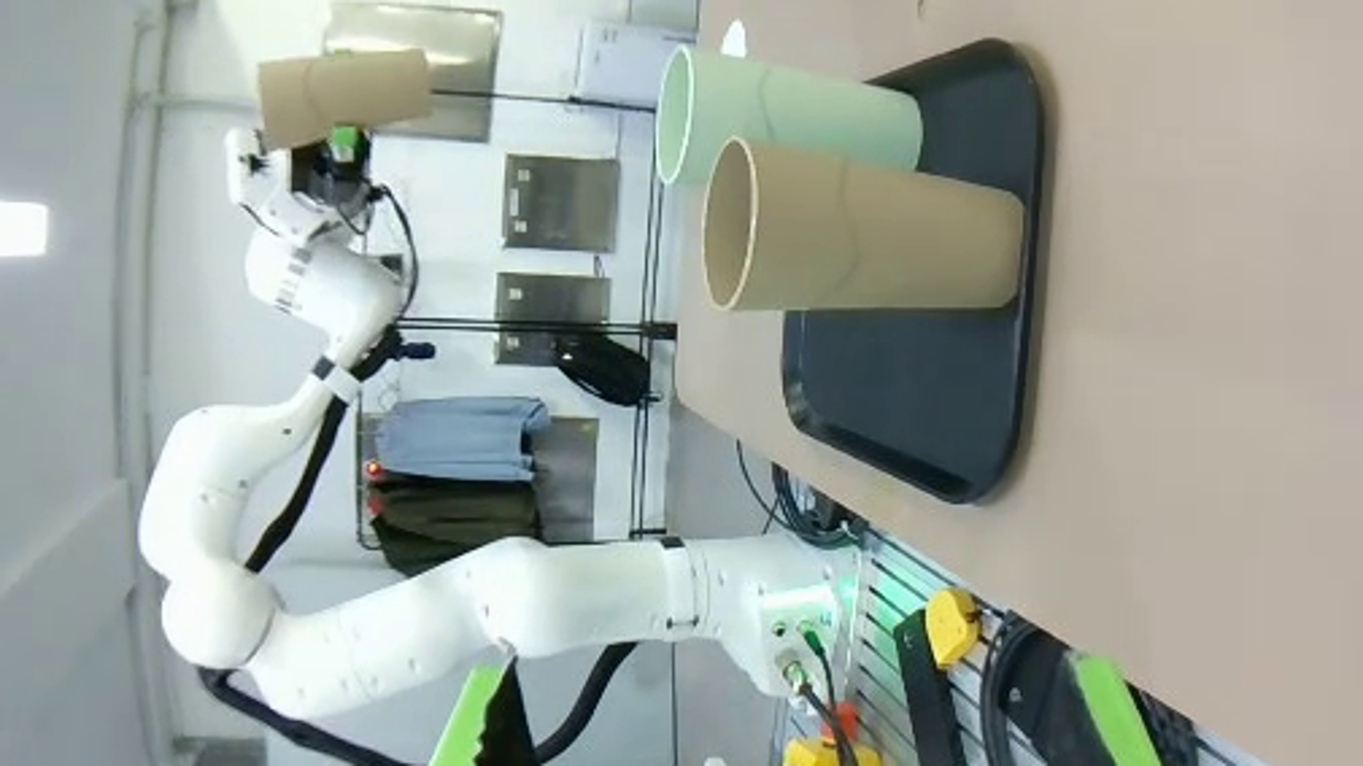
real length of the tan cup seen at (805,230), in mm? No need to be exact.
163 mm.
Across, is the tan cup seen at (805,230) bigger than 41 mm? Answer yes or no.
Yes.
